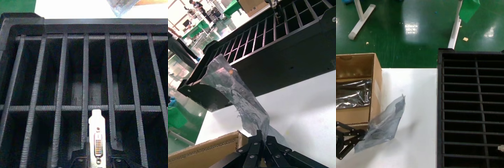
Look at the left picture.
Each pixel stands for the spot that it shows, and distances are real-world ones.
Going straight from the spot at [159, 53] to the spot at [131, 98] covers 12 centimetres.
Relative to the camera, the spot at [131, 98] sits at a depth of 26 centimetres.
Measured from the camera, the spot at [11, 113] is 23 centimetres away.
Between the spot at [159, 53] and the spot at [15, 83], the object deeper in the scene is the spot at [159, 53].
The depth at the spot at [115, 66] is 36 centimetres.
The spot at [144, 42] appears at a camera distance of 31 centimetres.
